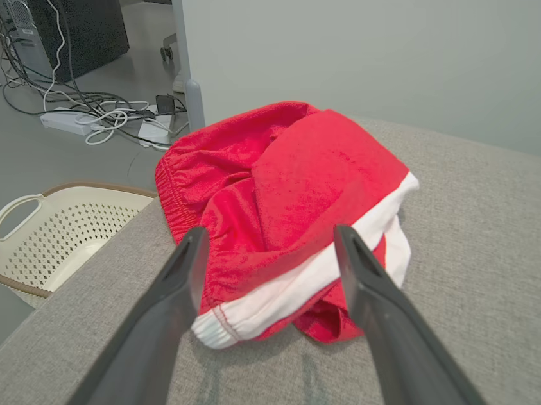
Determine whether the garment near (286, 211) is positioned at a distance of less than 10 centimeters from the camera.
no
Determine whether the dark computer tower near (61, 18) is positioned at a distance of less than 80 centimeters from the camera.
no
Determine whether the surface at (42, 338) is positioned at a distance of less than 9 centimeters from the camera.
no
